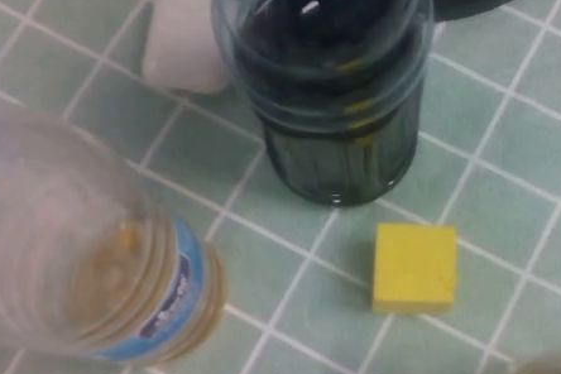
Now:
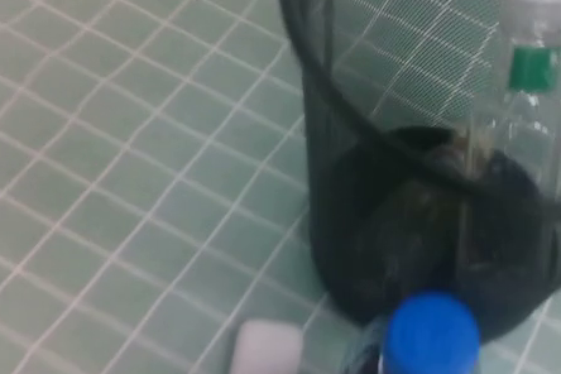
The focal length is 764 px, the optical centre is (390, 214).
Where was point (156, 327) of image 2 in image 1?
[53, 8]
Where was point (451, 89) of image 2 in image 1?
out of view
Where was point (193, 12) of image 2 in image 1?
out of view
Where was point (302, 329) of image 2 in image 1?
[243, 1]
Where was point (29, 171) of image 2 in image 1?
out of view
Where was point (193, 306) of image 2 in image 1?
out of view
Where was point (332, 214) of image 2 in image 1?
out of view
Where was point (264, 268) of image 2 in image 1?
out of view
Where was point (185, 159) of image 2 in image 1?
out of view
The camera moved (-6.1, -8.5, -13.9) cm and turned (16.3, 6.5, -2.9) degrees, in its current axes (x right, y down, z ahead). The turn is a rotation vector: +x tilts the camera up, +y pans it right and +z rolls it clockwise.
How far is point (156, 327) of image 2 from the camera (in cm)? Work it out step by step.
In image 1: (53, 8)
Lens distortion: small
Corrected for the turn = (53, 8) rotated by (-16.3, -6.5, 2.9) degrees = (-35, 206)
Disparity in x = -35 − 156 = -191 px
Pixels from centre = -35 − 390 = -425 px
Depth = (focal length × move right − pixels from centre × move ahead) / disparity = (764 × (-6.1) − (-425) × (-13.9)) / (-191) = (-4660.4 − 5907.5) / (-191) = -10567.9 / (-191) = 55.3 cm
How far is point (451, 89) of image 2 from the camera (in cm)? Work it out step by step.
In image 1: out of view, so can't triangulate
Depth by eye ≈ 58.7 cm
